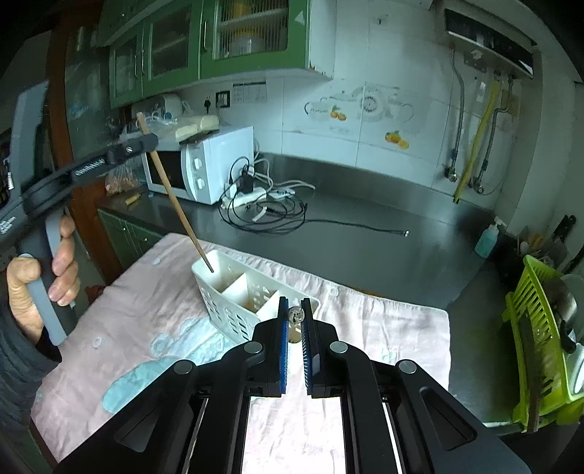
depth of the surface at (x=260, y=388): 64 millimeters
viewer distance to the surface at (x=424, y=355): 343 millimeters
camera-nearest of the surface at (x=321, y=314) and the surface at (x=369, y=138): the surface at (x=321, y=314)
